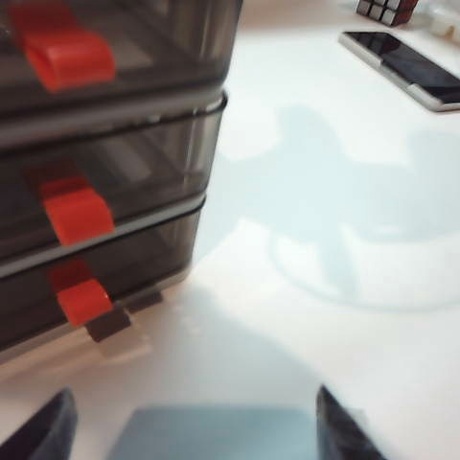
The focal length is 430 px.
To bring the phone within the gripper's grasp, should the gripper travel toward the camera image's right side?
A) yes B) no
A
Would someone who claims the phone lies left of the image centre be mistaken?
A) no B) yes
B
